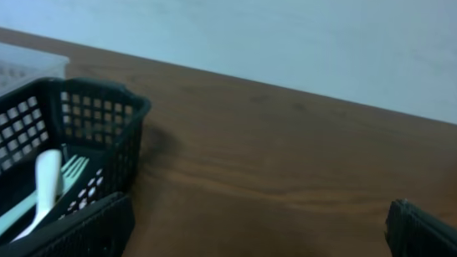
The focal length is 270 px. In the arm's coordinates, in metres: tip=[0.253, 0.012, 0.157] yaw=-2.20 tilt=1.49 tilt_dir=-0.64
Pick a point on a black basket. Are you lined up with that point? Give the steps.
Black basket: pixel (77, 115)
Going straight down, the gripper lands: below the image
Gap right in the image ~ -0.198 m
Gap up in the image ~ 0.207 m
Image right, in the arm's axes = (cos(yaw), sin(yaw)) = (cos(-2.20), sin(-2.20)) = (-0.589, -0.808)
Image up, in the arm's axes = (-sin(yaw), cos(yaw)) = (0.808, -0.589)
Move = gap right * image right + gap up * image up = -0.198 * (-0.589, -0.808) + 0.207 * (0.808, -0.589) = (0.284, 0.038) m
New position = tip + move = (0.253, 0.012) + (0.284, 0.038) = (0.537, 0.050) m
Length of the move = sqrt(0.284**2 + 0.038**2) = 0.287 m
Lined up (within 0.02 m)? 0.287 >= 0.02, so no
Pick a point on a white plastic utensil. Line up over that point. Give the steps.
White plastic utensil: pixel (23, 207)
Going straight down, the gripper lands: below the image
Gap right in the image ~ -0.199 m
Gap up in the image ~ 0.111 m
Image right, in the arm's axes = (cos(yaw), sin(yaw)) = (cos(-2.20), sin(-2.20)) = (-0.589, -0.808)
Image up, in the arm's axes = (-sin(yaw), cos(yaw)) = (0.808, -0.589)
Move = gap right * image right + gap up * image up = -0.199 * (-0.589, -0.808) + 0.111 * (0.808, -0.589) = (0.207, 0.095) m
New position = tip + move = (0.253, 0.012) + (0.207, 0.095) = (0.460, 0.107) m
Length of the move = sqrt(0.207**2 + 0.095**2) = 0.228 m
Lined up before the move (within 0.02 m)? 0.228 >= 0.02, so no
